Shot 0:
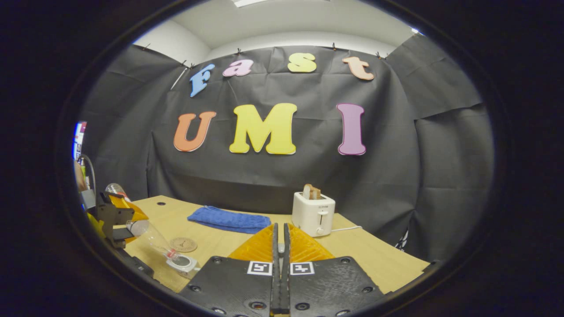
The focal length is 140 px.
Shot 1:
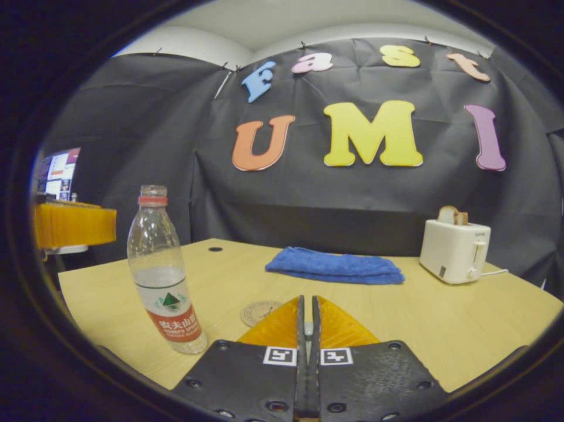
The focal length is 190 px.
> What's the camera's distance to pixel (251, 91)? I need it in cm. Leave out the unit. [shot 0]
73.6
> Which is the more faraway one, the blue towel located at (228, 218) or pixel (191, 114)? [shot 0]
pixel (191, 114)
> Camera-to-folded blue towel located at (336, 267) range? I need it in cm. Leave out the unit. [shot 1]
45.3
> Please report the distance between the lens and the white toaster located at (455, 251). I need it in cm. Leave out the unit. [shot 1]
28.1
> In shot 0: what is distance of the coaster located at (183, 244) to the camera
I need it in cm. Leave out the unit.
27.8
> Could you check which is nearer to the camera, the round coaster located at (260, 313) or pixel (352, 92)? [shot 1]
round coaster located at (260, 313)
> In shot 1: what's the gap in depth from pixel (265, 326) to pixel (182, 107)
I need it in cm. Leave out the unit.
71.1
